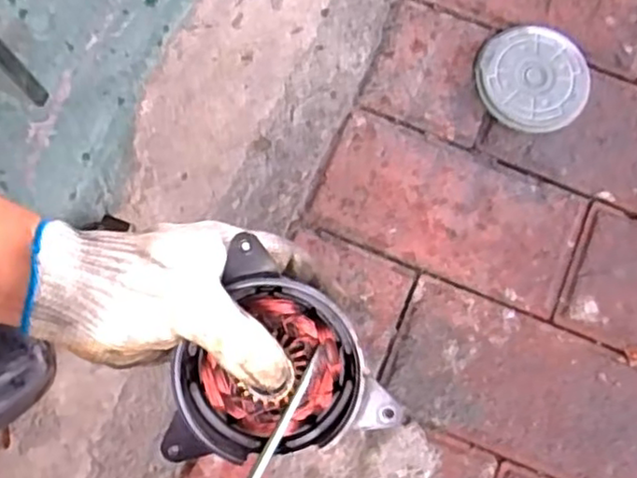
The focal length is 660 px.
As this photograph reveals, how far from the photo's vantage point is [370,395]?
35.2 centimetres

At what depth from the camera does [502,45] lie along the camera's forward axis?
59.9 centimetres

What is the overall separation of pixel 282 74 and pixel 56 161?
20.8cm

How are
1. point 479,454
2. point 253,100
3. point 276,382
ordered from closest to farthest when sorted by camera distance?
point 276,382 < point 479,454 < point 253,100

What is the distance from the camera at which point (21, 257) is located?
0.317 metres

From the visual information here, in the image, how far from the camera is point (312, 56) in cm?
60.0

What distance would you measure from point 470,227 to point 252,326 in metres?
0.294

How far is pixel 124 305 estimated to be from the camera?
31.0cm

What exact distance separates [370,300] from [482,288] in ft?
0.315

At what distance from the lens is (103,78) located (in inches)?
22.42

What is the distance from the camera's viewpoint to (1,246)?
0.316m

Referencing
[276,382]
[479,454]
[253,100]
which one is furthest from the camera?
[253,100]

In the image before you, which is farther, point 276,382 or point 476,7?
point 476,7

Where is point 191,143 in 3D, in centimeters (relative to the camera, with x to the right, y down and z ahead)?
(-11.0, -8.3, 57.3)

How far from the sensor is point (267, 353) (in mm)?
328

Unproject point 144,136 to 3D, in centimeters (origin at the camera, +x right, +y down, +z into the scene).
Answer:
(-15.0, -8.8, 57.2)

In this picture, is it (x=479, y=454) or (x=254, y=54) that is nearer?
(x=479, y=454)

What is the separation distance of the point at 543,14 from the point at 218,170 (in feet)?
1.112

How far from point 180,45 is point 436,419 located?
0.390 meters

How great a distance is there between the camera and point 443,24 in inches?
24.06

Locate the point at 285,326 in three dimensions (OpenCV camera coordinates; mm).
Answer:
(-18, 47, 355)

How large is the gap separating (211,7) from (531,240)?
35.2cm

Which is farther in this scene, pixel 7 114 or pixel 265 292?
pixel 7 114
